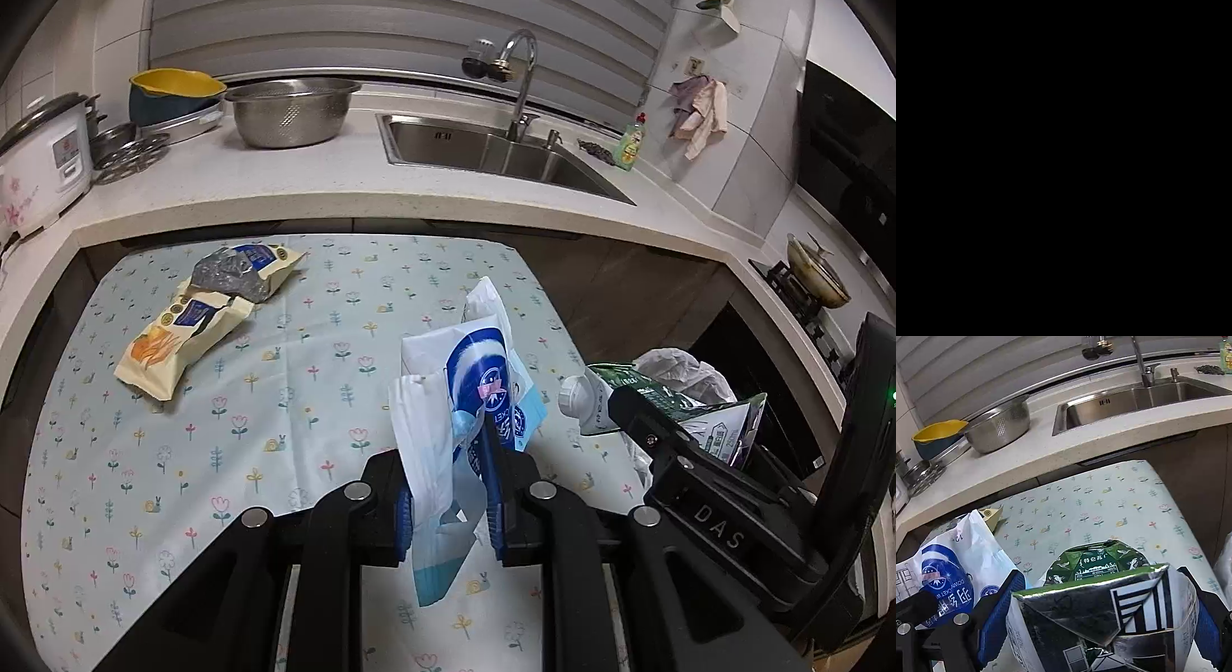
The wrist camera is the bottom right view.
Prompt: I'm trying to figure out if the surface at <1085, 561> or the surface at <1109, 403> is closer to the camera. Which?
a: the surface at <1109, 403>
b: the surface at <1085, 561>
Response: b

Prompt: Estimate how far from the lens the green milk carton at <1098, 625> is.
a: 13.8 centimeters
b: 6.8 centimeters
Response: b

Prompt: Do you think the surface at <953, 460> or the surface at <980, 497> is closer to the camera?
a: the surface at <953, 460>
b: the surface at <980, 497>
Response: b

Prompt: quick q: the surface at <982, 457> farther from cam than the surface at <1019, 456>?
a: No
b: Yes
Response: b

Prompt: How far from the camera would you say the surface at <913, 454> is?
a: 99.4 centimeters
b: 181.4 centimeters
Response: a

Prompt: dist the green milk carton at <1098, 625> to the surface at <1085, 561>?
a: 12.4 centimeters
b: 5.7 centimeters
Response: b

